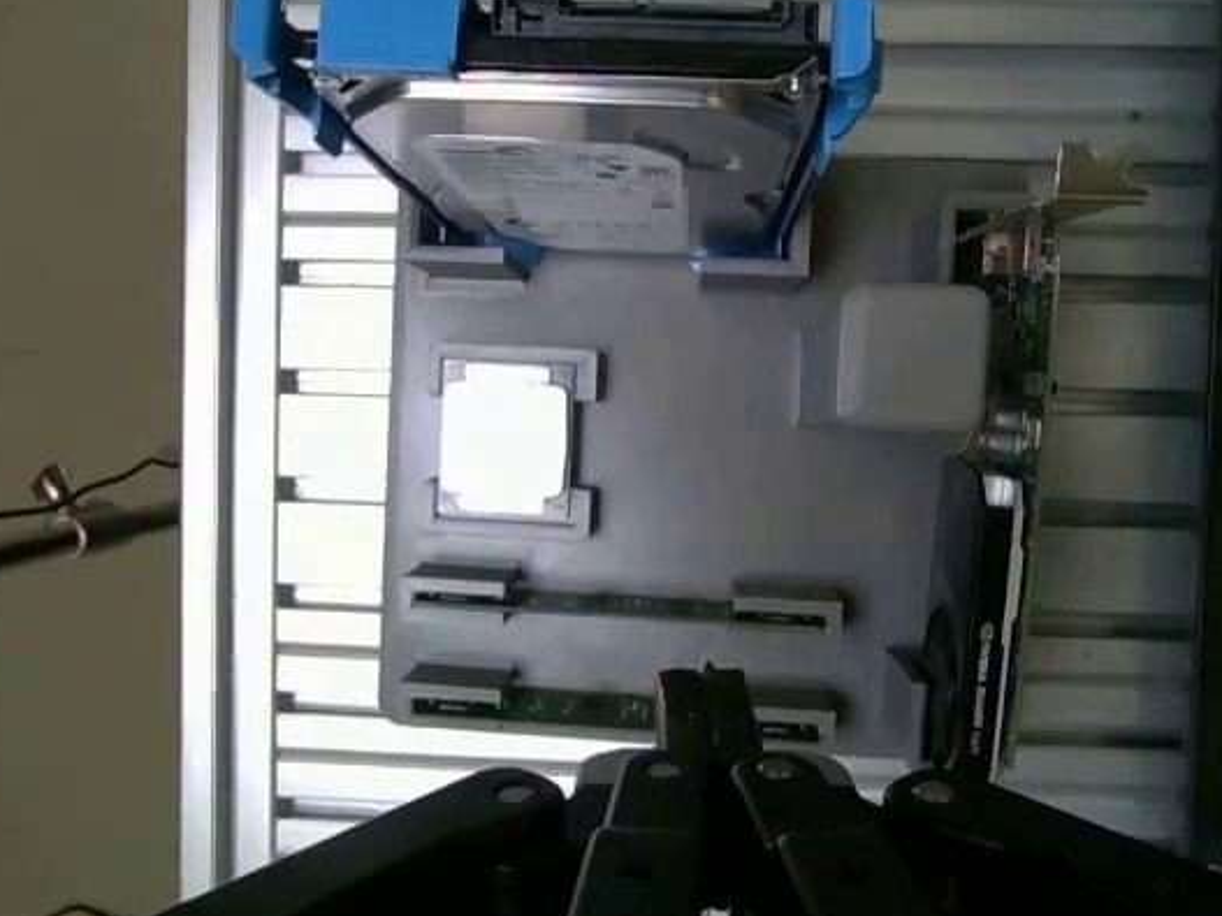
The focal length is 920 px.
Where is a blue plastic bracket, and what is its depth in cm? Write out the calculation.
Position in the image: (393, 19)
Edge pixels: (320, 16), (466, 24)
Span in pixels = sqrt((466 - 320)^2 + (24 - 16)^2) = 146 px
True span: about 2.7 cm
Distance = focal length * true span / span in pixels = 920 * 2.7 / 146 = 17.0 cm
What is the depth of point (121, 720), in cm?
119.7
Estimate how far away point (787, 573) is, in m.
0.316
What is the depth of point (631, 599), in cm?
31.5
